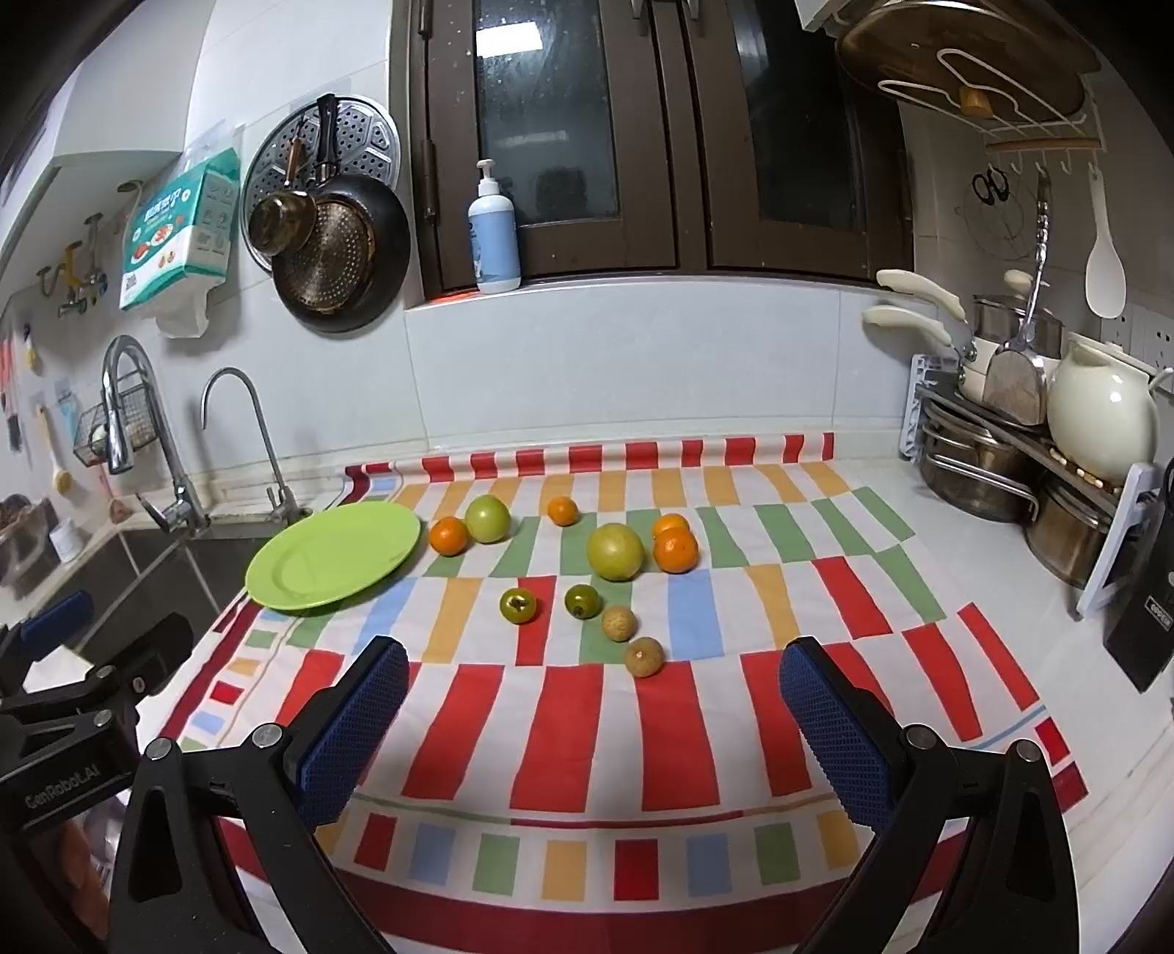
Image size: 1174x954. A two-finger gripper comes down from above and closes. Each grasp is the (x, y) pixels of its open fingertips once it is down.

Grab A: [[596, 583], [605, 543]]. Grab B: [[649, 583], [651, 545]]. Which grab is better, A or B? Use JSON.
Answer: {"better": "A", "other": "slips"}

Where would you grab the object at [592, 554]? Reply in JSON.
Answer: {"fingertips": [[576, 552], [652, 578]]}

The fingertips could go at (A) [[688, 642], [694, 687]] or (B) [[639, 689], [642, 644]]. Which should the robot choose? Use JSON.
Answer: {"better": "B", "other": "misses"}

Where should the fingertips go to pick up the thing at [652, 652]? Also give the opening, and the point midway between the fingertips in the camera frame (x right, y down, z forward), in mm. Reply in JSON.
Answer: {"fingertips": [[602, 668], [685, 660]], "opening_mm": 59, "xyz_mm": [36, 112, 305]}

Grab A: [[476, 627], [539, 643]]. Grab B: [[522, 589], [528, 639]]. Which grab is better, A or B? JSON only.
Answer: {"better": "B", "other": "misses"}

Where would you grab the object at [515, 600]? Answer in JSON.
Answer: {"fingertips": [[481, 614], [558, 606]]}

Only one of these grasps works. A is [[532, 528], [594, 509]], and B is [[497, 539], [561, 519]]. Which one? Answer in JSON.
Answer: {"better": "A", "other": "finger_hits_object"}

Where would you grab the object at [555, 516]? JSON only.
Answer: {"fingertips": [[541, 520], [586, 515]]}

